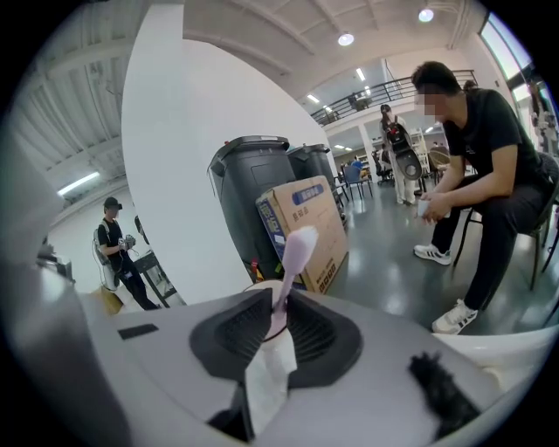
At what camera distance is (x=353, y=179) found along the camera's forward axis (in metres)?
2.648

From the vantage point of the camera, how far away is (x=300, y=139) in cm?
222.9

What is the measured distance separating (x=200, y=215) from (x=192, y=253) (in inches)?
4.90

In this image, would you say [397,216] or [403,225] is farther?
[397,216]

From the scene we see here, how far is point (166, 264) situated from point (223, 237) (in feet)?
0.656

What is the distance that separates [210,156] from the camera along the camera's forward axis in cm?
115.0

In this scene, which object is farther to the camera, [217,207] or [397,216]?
[397,216]

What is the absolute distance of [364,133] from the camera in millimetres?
3706

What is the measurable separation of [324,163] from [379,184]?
3.618 metres

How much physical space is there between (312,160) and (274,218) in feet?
3.036

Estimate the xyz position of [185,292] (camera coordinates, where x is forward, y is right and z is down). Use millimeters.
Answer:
(336, -302, 219)

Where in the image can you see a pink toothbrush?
(298, 248)

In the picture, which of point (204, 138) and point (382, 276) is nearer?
point (382, 276)

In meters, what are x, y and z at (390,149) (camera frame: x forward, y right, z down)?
(1.419, 1.578, -1.058)

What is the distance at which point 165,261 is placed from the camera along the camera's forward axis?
0.304 meters

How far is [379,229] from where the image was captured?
1.292 metres

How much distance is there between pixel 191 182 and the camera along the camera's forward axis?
362mm

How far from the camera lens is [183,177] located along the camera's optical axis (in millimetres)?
345
